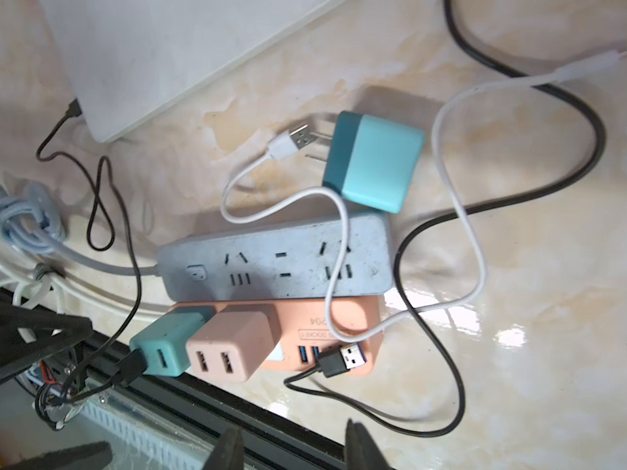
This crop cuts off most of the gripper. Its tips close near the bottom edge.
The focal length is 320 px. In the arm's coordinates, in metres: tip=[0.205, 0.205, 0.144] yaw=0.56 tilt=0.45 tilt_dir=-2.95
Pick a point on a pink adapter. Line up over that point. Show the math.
Pink adapter: at (235, 343)
Going straight down, the gripper lands at: (373, 301)
Gap right in the image ≈ -0.064 m
Gap up in the image ≈ -0.016 m
Image right, in the arm's axes = (cos(yaw), sin(yaw)) = (cos(0.56), sin(0.56)) = (0.847, 0.531)
Image up, in the arm's axes = (-sin(yaw), cos(yaw)) = (-0.531, 0.847)
Move = gap right × image right + gap up × image up = -0.064 × (0.847, 0.531) + (-0.016) × (-0.531, 0.847) = (-0.046, -0.048) m
New position = tip + move = (0.205, 0.205) + (-0.046, -0.048) = (0.159, 0.157) m
Distance to move = √((-0.046)² + (-0.048)²) = 0.066 m
Lined up before the move (within 0.02 m)? 0.066 ≥ 0.02, so no
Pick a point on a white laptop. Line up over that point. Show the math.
White laptop: at (166, 44)
Going straight down, the gripper lands at: (373, 301)
Gap right in the image ≈ -0.146 m
Gap up in the image ≈ 0.140 m
Image right, in the arm's axes = (cos(yaw), sin(yaw)) = (cos(0.56), sin(0.56)) = (0.847, 0.531)
Image up, in the arm's axes = (-sin(yaw), cos(yaw)) = (-0.531, 0.847)
Move = gap right × image right + gap up × image up = -0.146 × (0.847, 0.531) + 0.140 × (-0.531, 0.847) = (-0.198, 0.041) m
New position = tip + move = (0.205, 0.205) + (-0.198, 0.041) = (0.007, 0.246) m
Distance to move = √((-0.198)² + 0.041²) = 0.202 m
Lined up before the move (within 0.02 m)? 0.202 ≥ 0.02, so no
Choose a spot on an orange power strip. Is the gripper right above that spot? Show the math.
Orange power strip: at (360, 308)
Going straight down, the gripper lands at: (373, 301)
Gap right in the image ≈ -0.006 m
Gap up in the image ≈ -0.004 m
Image right, in the arm's axes = (cos(yaw), sin(yaw)) = (cos(0.56), sin(0.56)) = (0.847, 0.531)
Image up, in the arm's axes = (-sin(yaw), cos(yaw)) = (-0.531, 0.847)
Move = gap right × image right + gap up × image up = -0.006 × (0.847, 0.531) + (-0.004) × (-0.531, 0.847) = (-0.003, -0.007) m
New position = tip + move = (0.205, 0.205) + (-0.003, -0.007) = (0.202, 0.198) m
Distance to move = √((-0.003)² + (-0.007)²) = 0.008 m
Lined up (within 0.02 m)? 0.008 < 0.02, so yes
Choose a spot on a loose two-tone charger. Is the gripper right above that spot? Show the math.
Loose two-tone charger: at (375, 158)
Going straight down, the gripper lands at: (373, 301)
Gap right in the image ≈ -0.005 m
Gap up in the image ≈ 0.075 m
Image right, in the arm's axes = (cos(yaw), sin(yaw)) = (cos(0.56), sin(0.56)) = (0.847, 0.531)
Image up, in the arm's axes = (-sin(yaw), cos(yaw)) = (-0.531, 0.847)
Move = gap right × image right + gap up × image up = -0.005 × (0.847, 0.531) + 0.075 × (-0.531, 0.847) = (-0.044, 0.061) m
New position = tip + move = (0.205, 0.205) + (-0.044, 0.061) = (0.161, 0.266) m
Distance to move = √((-0.044)² + 0.061²) = 0.075 m
Lined up (within 0.02 m)? 0.075 ≥ 0.02, so no
